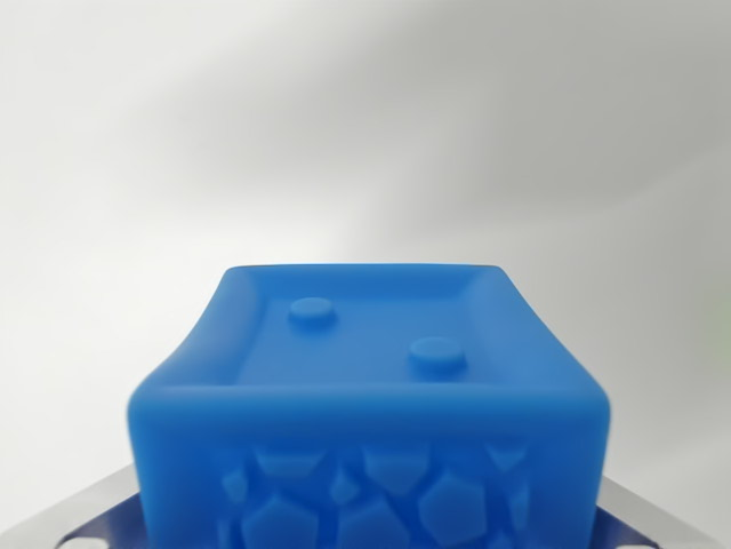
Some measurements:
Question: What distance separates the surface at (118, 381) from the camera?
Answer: 240 mm

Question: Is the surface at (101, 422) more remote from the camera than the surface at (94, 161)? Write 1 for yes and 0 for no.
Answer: 1

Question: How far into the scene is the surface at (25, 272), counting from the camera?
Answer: 226 mm

